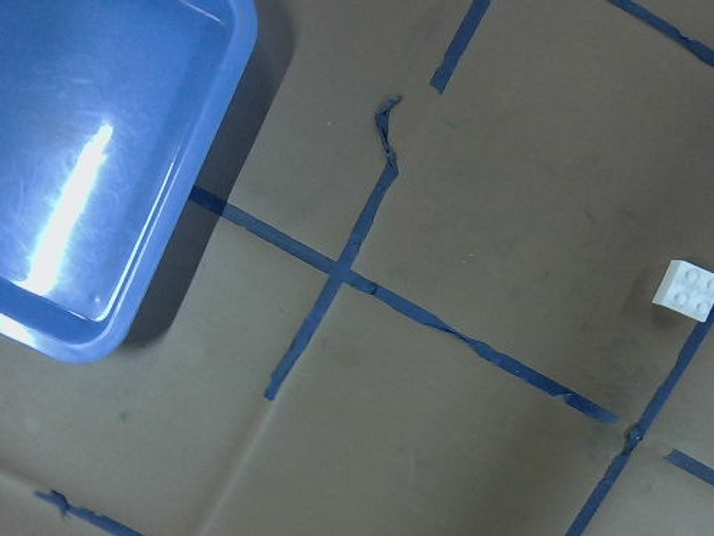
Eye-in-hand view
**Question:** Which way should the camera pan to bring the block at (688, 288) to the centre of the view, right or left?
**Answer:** right

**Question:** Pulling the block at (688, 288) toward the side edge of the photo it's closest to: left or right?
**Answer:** right

